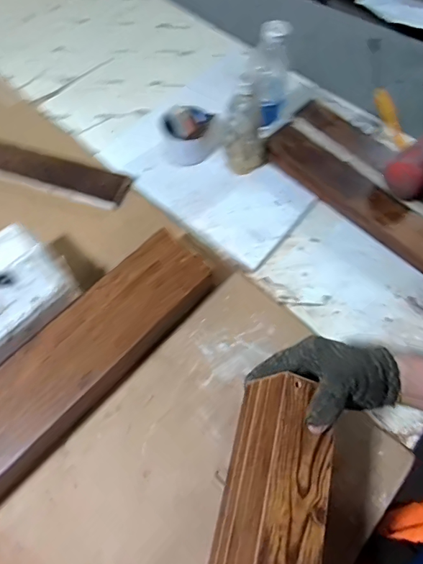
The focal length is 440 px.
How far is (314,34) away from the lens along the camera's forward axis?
1243mm

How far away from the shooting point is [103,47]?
86.8 centimetres

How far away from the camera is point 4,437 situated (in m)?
0.50

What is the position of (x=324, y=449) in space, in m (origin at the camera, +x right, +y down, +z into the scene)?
(0.102, 0.147, 0.402)

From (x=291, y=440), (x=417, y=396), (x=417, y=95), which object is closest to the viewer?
(x=291, y=440)

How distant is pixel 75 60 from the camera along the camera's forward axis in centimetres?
86.9

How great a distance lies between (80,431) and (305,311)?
32.0 centimetres

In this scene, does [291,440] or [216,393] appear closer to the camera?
[291,440]

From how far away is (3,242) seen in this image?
55.1 cm

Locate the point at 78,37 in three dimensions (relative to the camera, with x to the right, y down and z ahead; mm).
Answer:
(-266, -492, 873)

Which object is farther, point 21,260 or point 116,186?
point 116,186

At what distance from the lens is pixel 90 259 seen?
2.153 feet

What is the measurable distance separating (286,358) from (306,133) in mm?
432

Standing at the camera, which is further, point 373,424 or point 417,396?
point 373,424

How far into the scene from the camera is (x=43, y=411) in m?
0.51

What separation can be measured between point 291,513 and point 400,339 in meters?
0.30

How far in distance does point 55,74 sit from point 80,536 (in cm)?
78.7

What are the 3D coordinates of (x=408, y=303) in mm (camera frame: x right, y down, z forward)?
(280, 31, 610)

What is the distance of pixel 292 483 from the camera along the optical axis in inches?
15.08

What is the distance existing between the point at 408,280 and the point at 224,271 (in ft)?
0.88

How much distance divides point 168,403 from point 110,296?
0.484ft

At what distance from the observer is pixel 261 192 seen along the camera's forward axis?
0.70 meters

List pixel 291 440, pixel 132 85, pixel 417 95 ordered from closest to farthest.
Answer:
pixel 291 440 → pixel 132 85 → pixel 417 95
